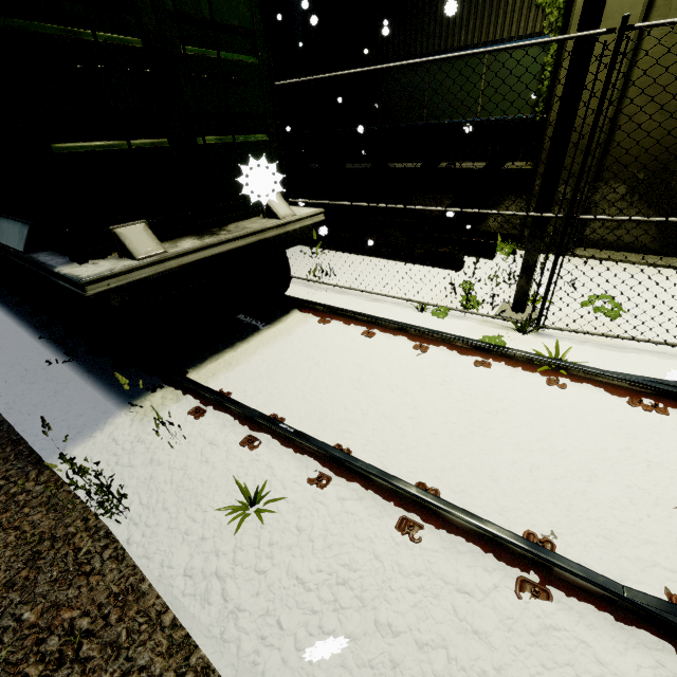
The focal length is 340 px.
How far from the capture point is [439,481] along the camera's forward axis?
98.2 inches

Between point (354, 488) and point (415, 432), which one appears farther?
point (415, 432)

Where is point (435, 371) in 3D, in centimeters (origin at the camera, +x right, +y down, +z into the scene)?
(104, 36, 363)

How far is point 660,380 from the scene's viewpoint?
3.07 m

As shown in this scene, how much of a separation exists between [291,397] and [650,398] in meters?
3.32

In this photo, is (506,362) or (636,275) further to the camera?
(636,275)

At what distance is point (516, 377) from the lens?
3496 millimetres

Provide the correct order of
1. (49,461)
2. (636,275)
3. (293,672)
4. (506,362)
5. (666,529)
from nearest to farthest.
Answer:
(293,672) → (666,529) → (49,461) → (506,362) → (636,275)

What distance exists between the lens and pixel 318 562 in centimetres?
210

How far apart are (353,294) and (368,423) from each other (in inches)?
121

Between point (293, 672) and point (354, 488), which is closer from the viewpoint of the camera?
point (293, 672)

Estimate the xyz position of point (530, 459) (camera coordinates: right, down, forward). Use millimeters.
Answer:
(1496, 943, 2637)

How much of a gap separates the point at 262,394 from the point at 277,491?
3.75 feet

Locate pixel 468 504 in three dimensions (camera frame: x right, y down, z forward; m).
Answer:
(0.89, 1.14, 2.34)

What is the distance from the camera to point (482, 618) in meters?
1.79

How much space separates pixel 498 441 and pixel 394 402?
0.95 metres

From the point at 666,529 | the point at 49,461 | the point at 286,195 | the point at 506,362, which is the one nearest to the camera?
the point at 666,529

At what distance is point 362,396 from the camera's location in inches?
133

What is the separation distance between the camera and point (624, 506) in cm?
228

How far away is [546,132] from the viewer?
6.45 metres

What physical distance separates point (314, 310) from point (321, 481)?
2816mm

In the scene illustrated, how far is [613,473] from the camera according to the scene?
8.28ft

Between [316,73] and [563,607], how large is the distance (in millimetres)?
13254
